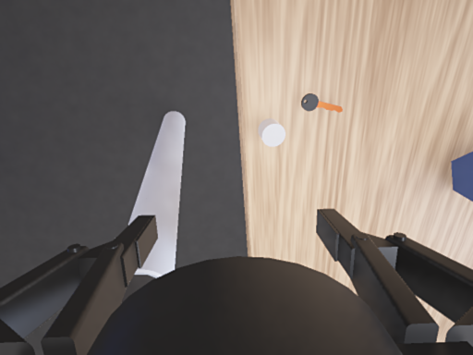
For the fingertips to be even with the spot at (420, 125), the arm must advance 21.9 cm.
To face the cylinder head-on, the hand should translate 4.2 cm right and 3.1 cm up.
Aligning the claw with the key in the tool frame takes 9.3 cm right and 6.2 cm up.
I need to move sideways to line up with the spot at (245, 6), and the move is 1.1 cm right.
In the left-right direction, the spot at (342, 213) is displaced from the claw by 15.7 cm right.
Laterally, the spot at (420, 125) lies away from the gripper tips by 23.9 cm right.
